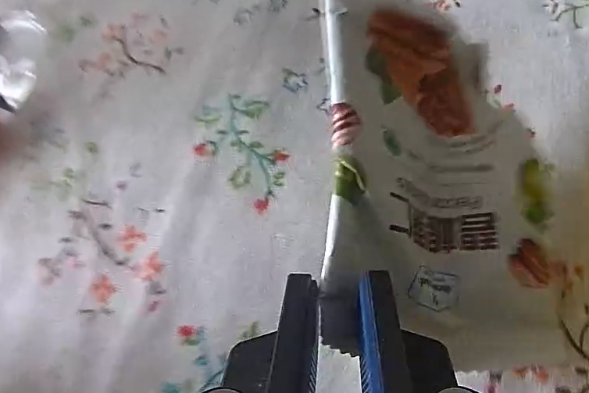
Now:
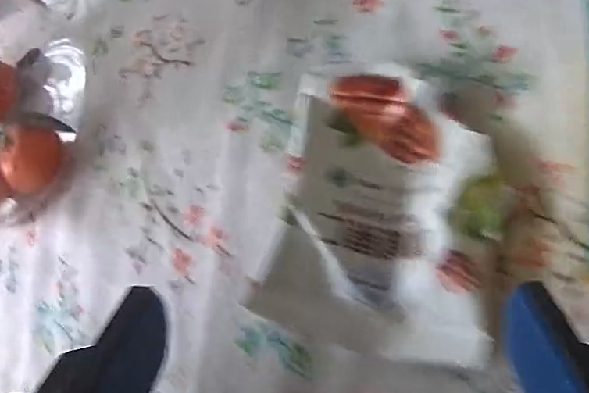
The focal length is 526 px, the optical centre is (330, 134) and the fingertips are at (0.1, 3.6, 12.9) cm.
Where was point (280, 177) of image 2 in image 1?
[243, 218]
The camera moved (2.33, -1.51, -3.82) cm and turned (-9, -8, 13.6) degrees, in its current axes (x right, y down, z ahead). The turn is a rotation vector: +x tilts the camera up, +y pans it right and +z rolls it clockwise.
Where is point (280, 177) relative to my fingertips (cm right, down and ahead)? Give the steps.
Match in image 1: (243, 218)
Lens distortion: small
Without the rotation = (243, 218) rotated by (9, 8, -13.6) degrees = (329, 144)
Disparity in x = 329 − 280 = 49 px
Pixels from centre = 329 − 330 = -1 px
Depth = (focal length × move right − pixels from centre × move ahead) / disparity = (526 × 2.33 − (-1) × (-3.82)) / 49 = (1225.58 − 3.82) / 49 = 1221.76 / 49 = 24.9 cm
Right of the camera = (x − centre x) × depth / focal length = (280 − 330) × 24.9 / 526 = -2.4 cm
Down from the camera = (y − centre y) × depth / focal length = (177 − 134) × 24.9 / 526 = 2.0 cm
From the fingertips = (right, down, depth) − fingertips = (-2.4, 2.0, 24.9) − (0.1, 3.6, 12.9) = (-2.5, -1.6, 12.0) cm
Is that point where the fingertips would close? no
